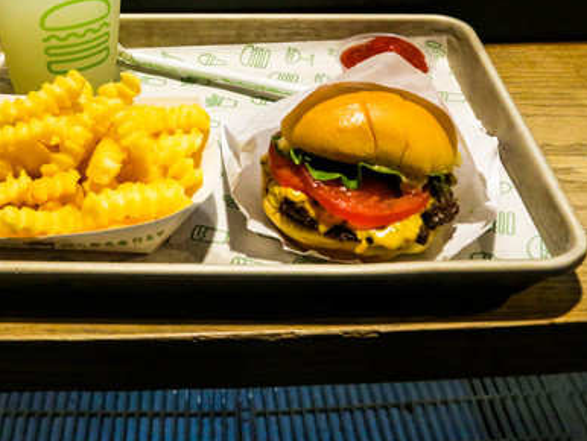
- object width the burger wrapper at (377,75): 13.6 centimeters
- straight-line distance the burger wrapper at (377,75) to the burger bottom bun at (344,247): 11.2 centimeters
